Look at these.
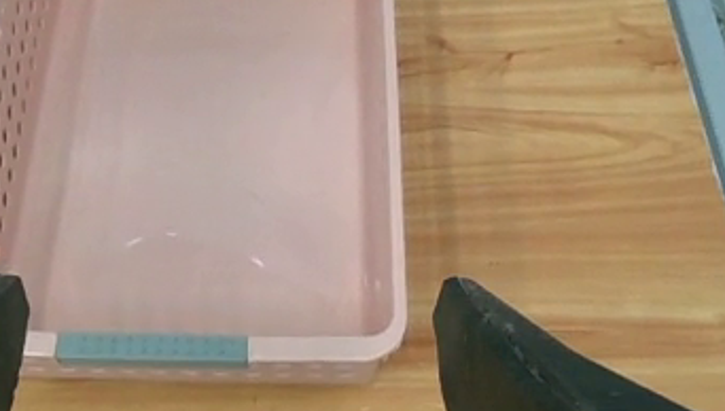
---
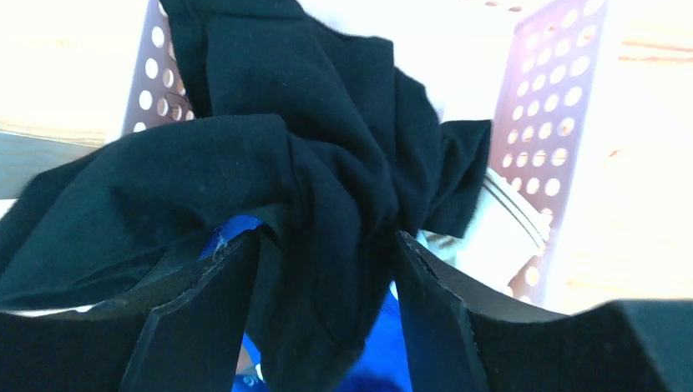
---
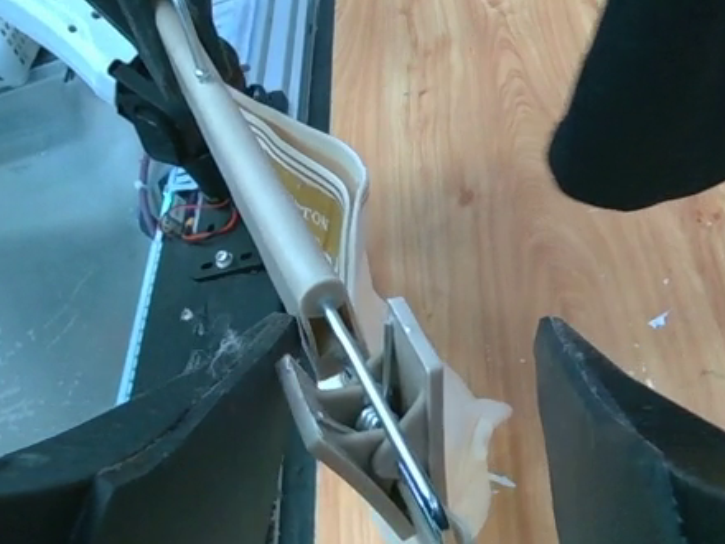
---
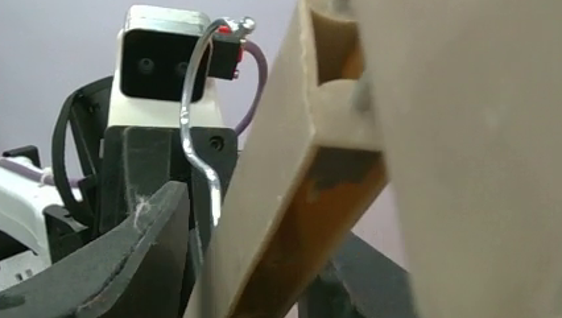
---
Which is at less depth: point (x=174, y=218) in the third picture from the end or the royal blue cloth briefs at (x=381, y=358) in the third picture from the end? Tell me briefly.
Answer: I'd say point (x=174, y=218) in the third picture from the end.
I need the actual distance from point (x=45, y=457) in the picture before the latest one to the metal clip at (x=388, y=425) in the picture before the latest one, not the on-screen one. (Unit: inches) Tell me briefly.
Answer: 2.6 inches
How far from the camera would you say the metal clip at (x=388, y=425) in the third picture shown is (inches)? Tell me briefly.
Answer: Roughly 5.2 inches.
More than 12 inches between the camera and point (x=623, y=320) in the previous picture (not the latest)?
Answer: yes
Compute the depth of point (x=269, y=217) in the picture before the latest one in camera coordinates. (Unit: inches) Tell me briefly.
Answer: Depth: 6.4 inches.
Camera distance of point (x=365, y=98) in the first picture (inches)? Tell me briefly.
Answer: 20.5 inches from the camera.
